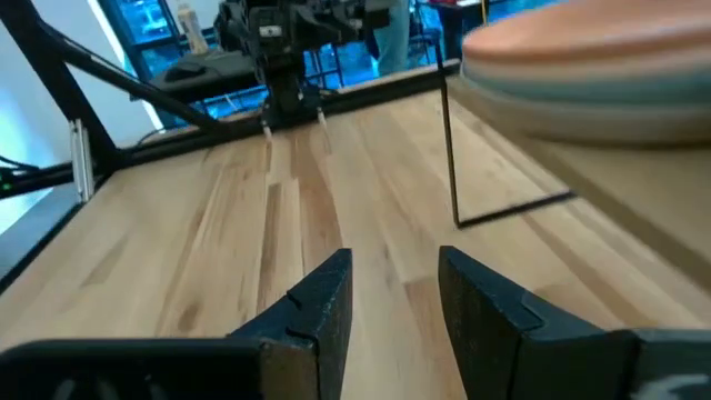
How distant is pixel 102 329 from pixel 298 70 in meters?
0.51

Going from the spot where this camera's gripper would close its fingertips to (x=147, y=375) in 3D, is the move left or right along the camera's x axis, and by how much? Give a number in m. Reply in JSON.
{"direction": "left", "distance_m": 0.032}

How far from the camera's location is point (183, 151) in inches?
27.50

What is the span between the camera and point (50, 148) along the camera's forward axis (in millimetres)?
2715

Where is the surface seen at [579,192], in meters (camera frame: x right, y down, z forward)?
(0.097, -0.003, 0.160)

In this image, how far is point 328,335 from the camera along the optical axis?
0.07 m

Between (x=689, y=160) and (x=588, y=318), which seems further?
(x=588, y=318)

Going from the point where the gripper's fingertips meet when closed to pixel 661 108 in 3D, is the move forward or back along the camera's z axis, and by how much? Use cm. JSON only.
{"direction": "forward", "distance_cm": 3.2}

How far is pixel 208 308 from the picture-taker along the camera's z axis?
1.110ft

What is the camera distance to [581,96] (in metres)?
0.15

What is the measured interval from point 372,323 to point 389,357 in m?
0.03

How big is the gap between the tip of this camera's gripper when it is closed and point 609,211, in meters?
0.10

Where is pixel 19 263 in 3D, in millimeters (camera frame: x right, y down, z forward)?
(-449, 83, 467)

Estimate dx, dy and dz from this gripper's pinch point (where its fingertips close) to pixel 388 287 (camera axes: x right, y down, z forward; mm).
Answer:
(13, 58, 209)

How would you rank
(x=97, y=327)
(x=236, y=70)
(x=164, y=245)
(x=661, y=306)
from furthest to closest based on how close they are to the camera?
1. (x=236, y=70)
2. (x=164, y=245)
3. (x=97, y=327)
4. (x=661, y=306)

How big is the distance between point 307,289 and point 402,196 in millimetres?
363

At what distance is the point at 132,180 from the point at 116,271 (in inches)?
10.98

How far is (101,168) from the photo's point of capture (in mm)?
675

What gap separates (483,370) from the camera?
0.07 metres

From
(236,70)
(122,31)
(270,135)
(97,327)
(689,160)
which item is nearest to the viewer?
(689,160)

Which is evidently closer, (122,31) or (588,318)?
(588,318)

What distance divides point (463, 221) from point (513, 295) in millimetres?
306

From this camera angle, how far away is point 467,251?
33.6 cm

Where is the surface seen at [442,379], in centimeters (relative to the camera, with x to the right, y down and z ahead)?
(5.4, 12.0, 24.1)

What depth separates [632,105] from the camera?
0.15 meters

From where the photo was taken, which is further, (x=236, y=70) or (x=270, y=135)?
(x=236, y=70)

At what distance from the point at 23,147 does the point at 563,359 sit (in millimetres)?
3511
